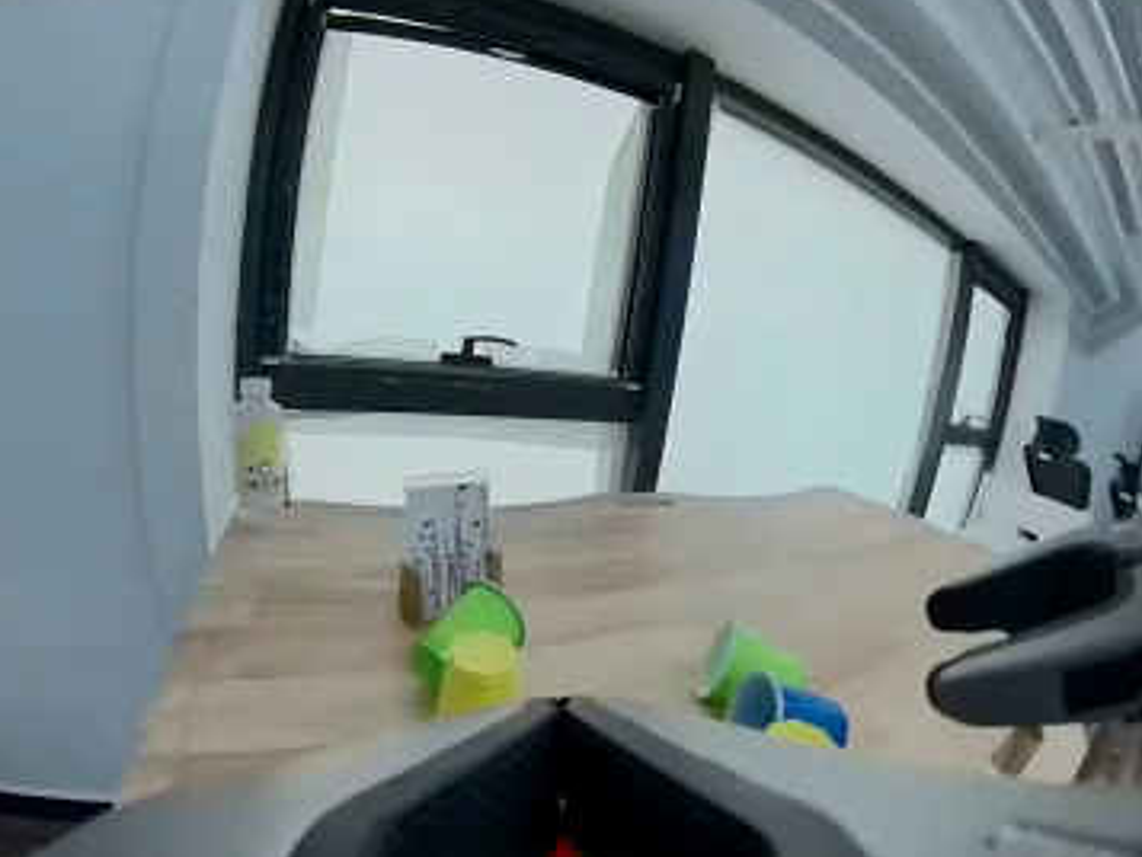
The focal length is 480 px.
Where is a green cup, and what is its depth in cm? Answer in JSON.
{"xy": [484, 609], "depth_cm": 38.9}
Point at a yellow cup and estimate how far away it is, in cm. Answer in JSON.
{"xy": [484, 673], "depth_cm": 29.1}
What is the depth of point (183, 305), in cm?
54.0
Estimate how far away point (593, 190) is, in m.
1.072
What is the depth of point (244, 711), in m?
0.304
